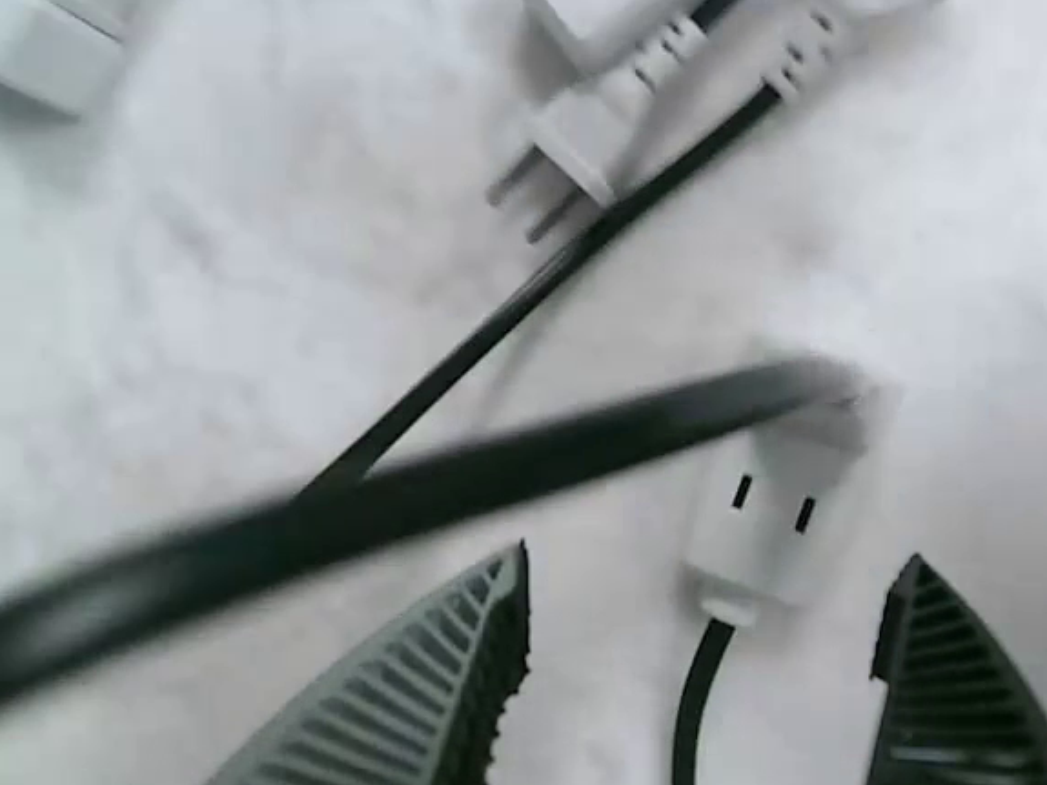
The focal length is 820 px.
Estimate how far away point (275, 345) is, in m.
0.191
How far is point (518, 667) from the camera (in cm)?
11.5
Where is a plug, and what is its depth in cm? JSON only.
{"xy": [785, 490], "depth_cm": 16.9}
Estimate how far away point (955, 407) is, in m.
0.163
